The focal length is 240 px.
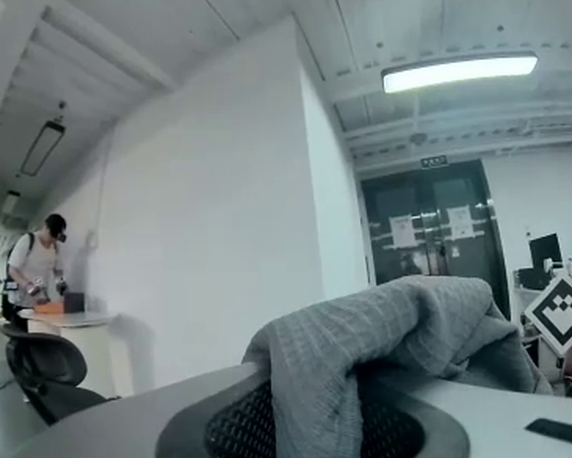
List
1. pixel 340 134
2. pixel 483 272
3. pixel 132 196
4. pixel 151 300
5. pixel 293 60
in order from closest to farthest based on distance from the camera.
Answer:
pixel 293 60 → pixel 151 300 → pixel 132 196 → pixel 340 134 → pixel 483 272

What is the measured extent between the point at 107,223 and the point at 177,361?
1.342 m

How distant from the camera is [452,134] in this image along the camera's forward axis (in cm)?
267.3

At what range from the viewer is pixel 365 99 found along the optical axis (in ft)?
7.183

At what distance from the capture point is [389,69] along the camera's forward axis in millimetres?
1352

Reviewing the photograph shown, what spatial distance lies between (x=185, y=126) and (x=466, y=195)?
141.40 inches

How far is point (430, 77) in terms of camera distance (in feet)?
4.335

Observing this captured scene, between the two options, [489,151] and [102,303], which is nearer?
[102,303]

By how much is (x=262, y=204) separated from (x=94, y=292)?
1820 millimetres

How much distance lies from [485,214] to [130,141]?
4.320 meters

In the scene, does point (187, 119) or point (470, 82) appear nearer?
point (187, 119)

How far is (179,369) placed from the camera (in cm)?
119.6

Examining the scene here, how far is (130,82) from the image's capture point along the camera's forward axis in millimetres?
1715

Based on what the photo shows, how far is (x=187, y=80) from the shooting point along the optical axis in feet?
5.396

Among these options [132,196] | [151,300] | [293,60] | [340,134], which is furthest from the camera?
[340,134]

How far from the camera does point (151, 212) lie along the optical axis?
150.5cm

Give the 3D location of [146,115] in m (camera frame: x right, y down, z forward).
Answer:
(-1.213, -0.985, 1.817)

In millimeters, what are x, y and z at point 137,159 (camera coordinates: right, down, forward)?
(-1199, -565, 1731)

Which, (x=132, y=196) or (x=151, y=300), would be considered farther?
(x=132, y=196)

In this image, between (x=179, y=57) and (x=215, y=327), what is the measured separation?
196.5 centimetres

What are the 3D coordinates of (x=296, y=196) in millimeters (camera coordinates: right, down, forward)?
(47, -143, 1043)

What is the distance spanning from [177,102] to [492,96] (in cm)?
314.7

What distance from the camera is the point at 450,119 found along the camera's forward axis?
2.139 meters
